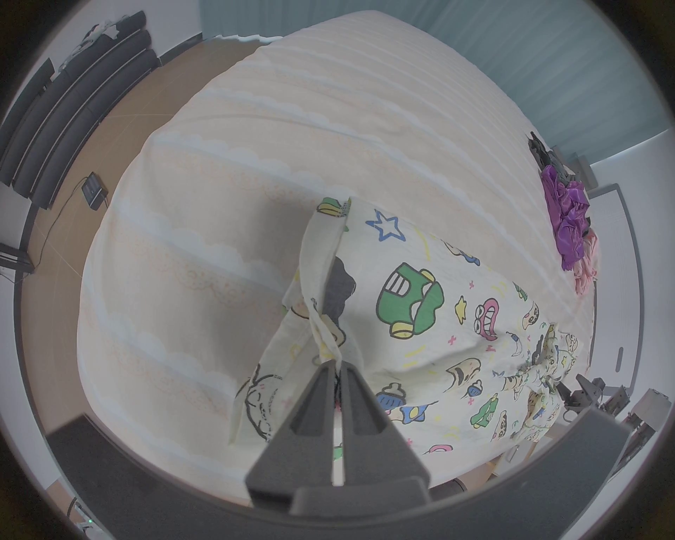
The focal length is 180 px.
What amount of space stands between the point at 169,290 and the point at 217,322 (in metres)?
0.04

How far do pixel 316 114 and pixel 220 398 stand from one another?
0.797 feet

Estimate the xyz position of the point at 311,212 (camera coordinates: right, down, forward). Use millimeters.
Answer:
(-18, -41, 125)

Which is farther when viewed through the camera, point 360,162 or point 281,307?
point 360,162

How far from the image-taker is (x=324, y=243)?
102 millimetres

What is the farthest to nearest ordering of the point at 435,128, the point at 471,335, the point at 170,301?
1. the point at 435,128
2. the point at 471,335
3. the point at 170,301

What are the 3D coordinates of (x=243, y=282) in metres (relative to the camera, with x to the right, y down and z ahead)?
(-0.058, 0.008, 0.107)

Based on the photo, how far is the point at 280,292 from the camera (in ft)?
0.37

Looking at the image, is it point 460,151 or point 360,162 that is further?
point 460,151

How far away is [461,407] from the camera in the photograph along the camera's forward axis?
116mm

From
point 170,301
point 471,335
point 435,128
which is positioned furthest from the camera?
point 435,128

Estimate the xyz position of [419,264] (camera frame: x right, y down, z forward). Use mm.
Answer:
(53, -4, 111)

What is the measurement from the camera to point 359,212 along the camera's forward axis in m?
0.11

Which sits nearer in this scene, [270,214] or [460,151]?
[270,214]

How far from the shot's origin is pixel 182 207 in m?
0.10

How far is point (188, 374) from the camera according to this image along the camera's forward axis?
0.09 m

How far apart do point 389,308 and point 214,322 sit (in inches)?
4.21

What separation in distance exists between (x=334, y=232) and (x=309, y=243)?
16 millimetres

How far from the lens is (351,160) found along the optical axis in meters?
0.14

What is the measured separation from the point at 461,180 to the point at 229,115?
0.829 ft

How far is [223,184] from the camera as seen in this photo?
11.3cm

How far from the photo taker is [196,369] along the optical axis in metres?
0.09

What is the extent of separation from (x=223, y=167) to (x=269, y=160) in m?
0.04
